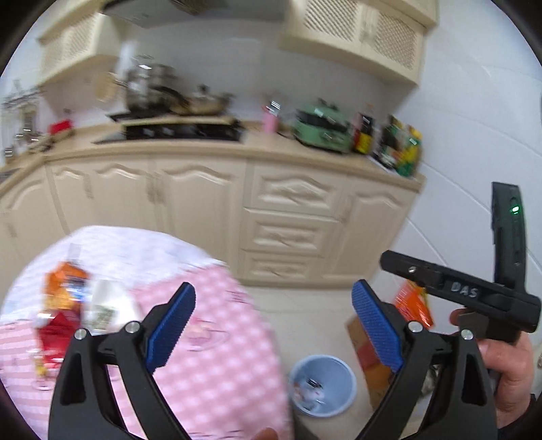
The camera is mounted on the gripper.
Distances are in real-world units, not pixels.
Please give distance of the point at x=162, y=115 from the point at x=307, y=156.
Taking depth into account, the point at x=162, y=115 and the point at x=307, y=156 are 0.705 metres apart.
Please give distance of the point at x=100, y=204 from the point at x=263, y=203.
Taking depth into account, the point at x=100, y=204 and the point at x=263, y=203 are 0.839 metres apart.
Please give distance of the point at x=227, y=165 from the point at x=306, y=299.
Taking depth into account, the point at x=227, y=165 and the point at x=306, y=299 are 0.864 metres apart.
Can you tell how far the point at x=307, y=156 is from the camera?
In this image, the depth of the point at x=307, y=156 is roughly 0.747 metres.
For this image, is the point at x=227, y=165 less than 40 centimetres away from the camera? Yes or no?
no
